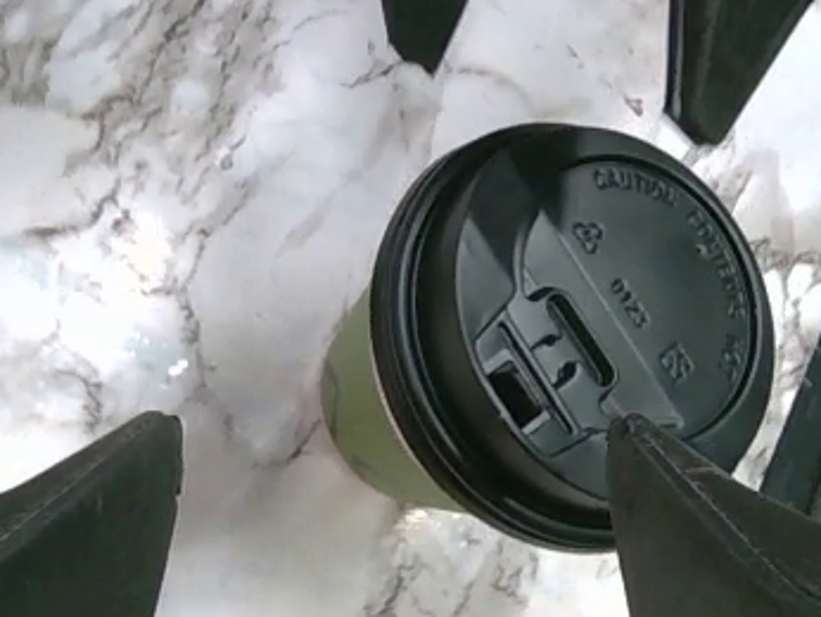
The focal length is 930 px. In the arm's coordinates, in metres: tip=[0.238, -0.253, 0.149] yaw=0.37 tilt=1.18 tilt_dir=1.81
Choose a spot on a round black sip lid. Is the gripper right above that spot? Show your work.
Round black sip lid: at (563, 281)
Going straight down, the gripper lands at: (266, 509)
Gap right in the image ≈ 0.037 m
Gap up in the image ≈ 0.034 m
Image right, in the arm's axes = (cos(yaw), sin(yaw)) = (cos(0.37), sin(0.37)) = (0.932, 0.362)
Image up, in the arm's axes = (-sin(yaw), cos(yaw)) = (-0.362, 0.932)
Move = gap right × image right + gap up × image up = 0.037 × (0.932, 0.362) + 0.034 × (-0.362, 0.932) = (0.022, 0.045) m
New position = tip + move = (0.238, -0.253) + (0.022, 0.045) = (0.260, -0.208) m
Distance to move = √(0.022² + 0.045²) = 0.050 m
Lined up (within 0.02 m)? 0.050 ≥ 0.02, so no
